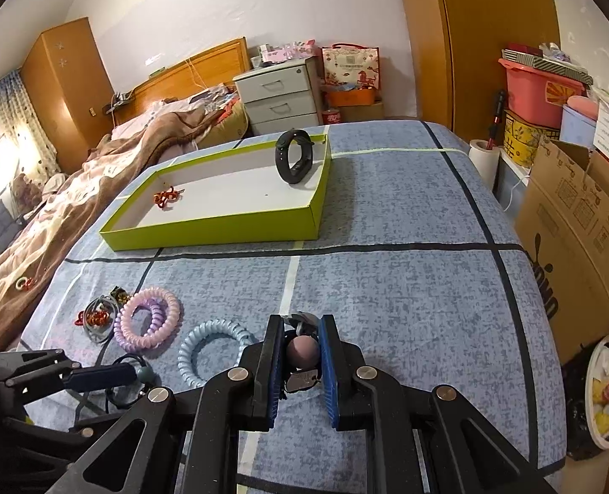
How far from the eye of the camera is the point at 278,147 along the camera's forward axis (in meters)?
0.247

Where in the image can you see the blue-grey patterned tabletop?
(407, 270)

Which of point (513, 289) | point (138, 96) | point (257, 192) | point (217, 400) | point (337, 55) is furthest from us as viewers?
point (138, 96)

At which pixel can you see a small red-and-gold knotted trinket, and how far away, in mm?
[167, 197], 320 mm

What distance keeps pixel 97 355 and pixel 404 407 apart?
240 mm

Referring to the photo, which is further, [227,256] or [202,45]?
[202,45]

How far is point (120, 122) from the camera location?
174.7 centimetres

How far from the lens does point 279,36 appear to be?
1.307 metres

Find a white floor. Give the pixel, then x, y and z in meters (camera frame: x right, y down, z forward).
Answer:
(231,198), at (-0.083, -0.056, 0.288)

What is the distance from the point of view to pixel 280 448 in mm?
104

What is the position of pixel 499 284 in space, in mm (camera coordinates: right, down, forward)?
(133, 23, 141)

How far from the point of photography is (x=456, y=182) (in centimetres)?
22.6

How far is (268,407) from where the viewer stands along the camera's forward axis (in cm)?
6.5

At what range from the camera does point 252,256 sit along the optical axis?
21.1cm

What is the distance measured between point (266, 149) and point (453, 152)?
0.237 m

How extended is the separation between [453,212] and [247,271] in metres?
0.181

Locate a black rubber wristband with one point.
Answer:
(294, 156)

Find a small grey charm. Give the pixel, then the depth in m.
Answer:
(302, 351), 0.101 m

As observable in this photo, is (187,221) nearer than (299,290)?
No

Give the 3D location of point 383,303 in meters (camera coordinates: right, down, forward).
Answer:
(0.050, 0.035, 0.155)

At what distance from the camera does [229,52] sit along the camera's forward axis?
134.0cm

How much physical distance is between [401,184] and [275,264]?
14.5cm
